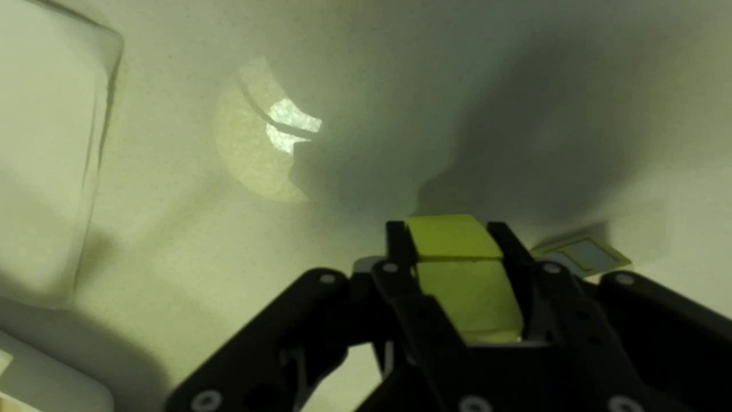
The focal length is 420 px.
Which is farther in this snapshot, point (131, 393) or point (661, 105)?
point (131, 393)

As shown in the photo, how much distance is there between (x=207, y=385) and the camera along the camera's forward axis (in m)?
0.081

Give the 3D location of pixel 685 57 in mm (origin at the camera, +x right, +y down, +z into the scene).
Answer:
(123, -58, 163)

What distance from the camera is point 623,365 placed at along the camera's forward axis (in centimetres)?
7.9

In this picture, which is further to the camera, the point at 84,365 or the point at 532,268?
the point at 84,365

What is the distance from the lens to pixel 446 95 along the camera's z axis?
164 mm

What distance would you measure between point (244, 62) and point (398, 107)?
0.197 ft

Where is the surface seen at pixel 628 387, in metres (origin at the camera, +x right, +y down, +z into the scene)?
(0.045, 0.031, 0.073)

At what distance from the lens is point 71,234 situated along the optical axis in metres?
0.175

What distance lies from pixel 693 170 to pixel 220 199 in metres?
0.203

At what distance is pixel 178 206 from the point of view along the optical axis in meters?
0.174

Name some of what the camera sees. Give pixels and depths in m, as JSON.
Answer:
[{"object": "small card", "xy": [592, 254], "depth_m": 0.177}]

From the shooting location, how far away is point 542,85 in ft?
0.539

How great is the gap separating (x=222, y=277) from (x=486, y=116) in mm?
133

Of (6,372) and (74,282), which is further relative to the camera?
(74,282)

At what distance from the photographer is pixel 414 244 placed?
0.499ft

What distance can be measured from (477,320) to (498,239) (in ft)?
0.135

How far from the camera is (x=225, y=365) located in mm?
86
